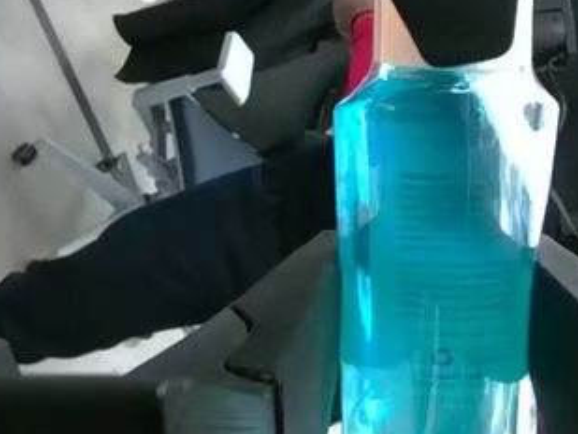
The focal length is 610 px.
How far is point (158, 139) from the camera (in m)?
1.689
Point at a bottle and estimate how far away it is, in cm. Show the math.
Location: (446, 130)
Endpoints: (337, 219), (541, 219)
Size in pixels = 541 − 337 = 204 px
Actual size ≈ 3.2 cm
Depth = focal length × actual size ÷ size in pixels = 610 × 3.2 ÷ 204 = 9.6 cm
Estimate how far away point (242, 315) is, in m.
0.072
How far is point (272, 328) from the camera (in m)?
0.069
